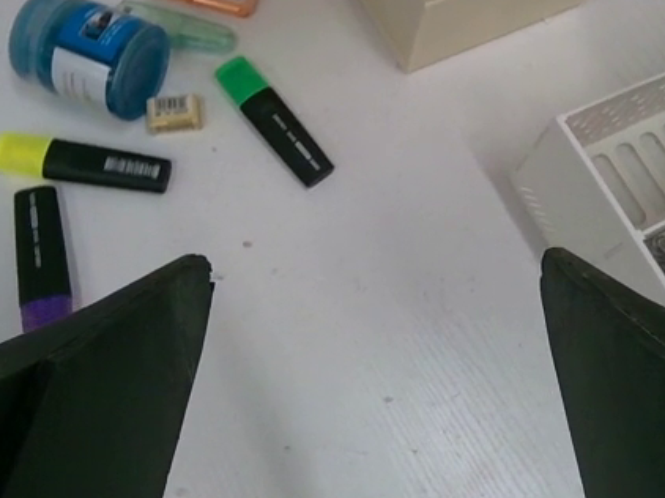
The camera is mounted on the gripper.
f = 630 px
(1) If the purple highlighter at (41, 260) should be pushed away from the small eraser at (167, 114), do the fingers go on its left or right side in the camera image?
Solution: right
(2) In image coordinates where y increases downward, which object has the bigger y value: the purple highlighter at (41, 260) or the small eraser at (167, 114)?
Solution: the purple highlighter
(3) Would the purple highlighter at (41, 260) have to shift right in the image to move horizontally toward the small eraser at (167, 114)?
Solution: yes
